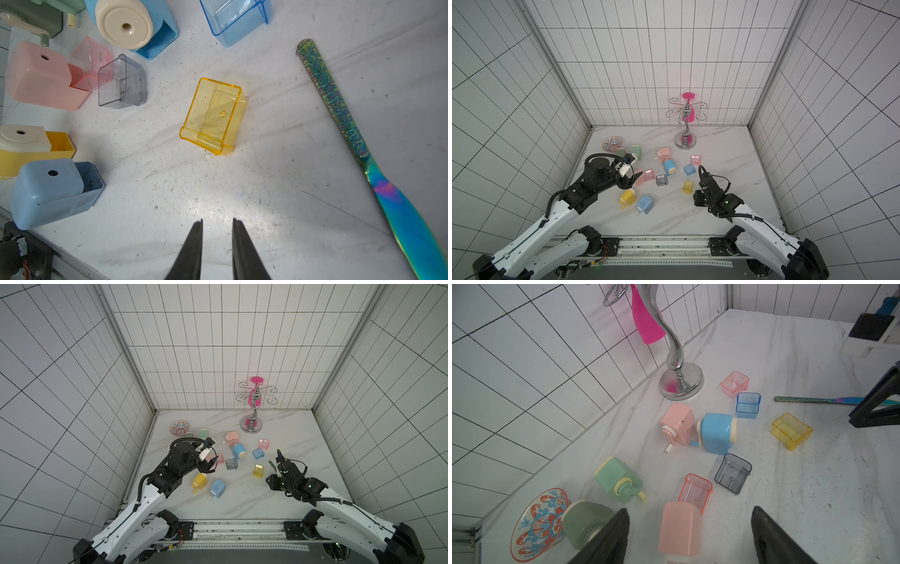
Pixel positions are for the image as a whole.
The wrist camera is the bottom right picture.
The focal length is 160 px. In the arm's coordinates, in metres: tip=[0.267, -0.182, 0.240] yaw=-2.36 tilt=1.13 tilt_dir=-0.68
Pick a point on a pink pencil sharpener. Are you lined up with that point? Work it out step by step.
Pink pencil sharpener: pixel (680, 526)
Spot straight below the gripper: (715, 538)
Gap right in the picture ~ -0.042 m
Gap up in the picture ~ 0.010 m
Picture right, in the arm's axes = (cos(yaw), sin(yaw)) = (cos(-2.36), sin(-2.36)) = (-0.710, -0.704)
Picture up, in the arm's axes = (-sin(yaw), cos(yaw)) = (0.704, -0.710)
Move = gap right * picture right + gap up * picture up = -0.042 * (-0.710, -0.704) + 0.010 * (0.704, -0.710) = (0.037, 0.022) m
New position = tip + move = (0.267, -0.182) + (0.037, 0.022) = (0.304, -0.160) m
Distance to move = sqrt(0.037**2 + 0.022**2) = 0.043 m
Lined up (within 0.02 m)? 0.043 >= 0.02, so no
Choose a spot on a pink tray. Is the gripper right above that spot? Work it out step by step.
Pink tray: pixel (695, 492)
Spot straight below the gripper: (715, 538)
Gap right in the picture ~ -0.030 m
Gap up in the picture ~ 0.073 m
Picture right, in the arm's axes = (cos(yaw), sin(yaw)) = (cos(-2.36), sin(-2.36)) = (-0.710, -0.704)
Picture up, in the arm's axes = (-sin(yaw), cos(yaw)) = (0.704, -0.710)
Move = gap right * picture right + gap up * picture up = -0.030 * (-0.710, -0.704) + 0.073 * (0.704, -0.710) = (0.073, -0.031) m
New position = tip + move = (0.267, -0.182) + (0.073, -0.031) = (0.340, -0.213) m
Distance to move = sqrt(0.073**2 + (-0.031)**2) = 0.079 m
Lined up (within 0.02 m)? 0.079 >= 0.02, so no
